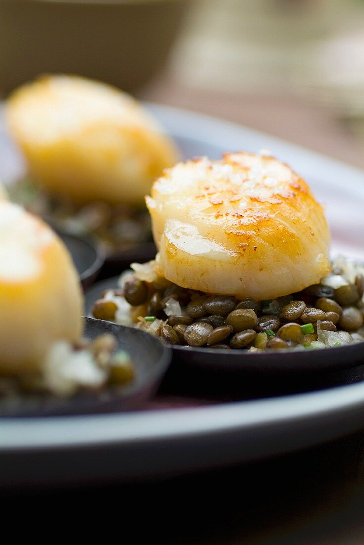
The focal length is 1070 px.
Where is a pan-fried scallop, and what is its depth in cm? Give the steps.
Location: (238, 228)
Edge pixels: (146, 201), (328, 249)
Apparent size = √((328 − 146)² + (249 − 201)²) = 188 px
Real size ≈ 3.5 cm
Depth = focal length × real size / apparent size = 1070 × 3.5 / 188 = 19.9 cm
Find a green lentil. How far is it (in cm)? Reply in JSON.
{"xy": [219, 304], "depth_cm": 19.9}
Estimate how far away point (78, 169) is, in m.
0.288
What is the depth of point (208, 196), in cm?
20.6
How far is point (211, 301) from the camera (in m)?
0.200
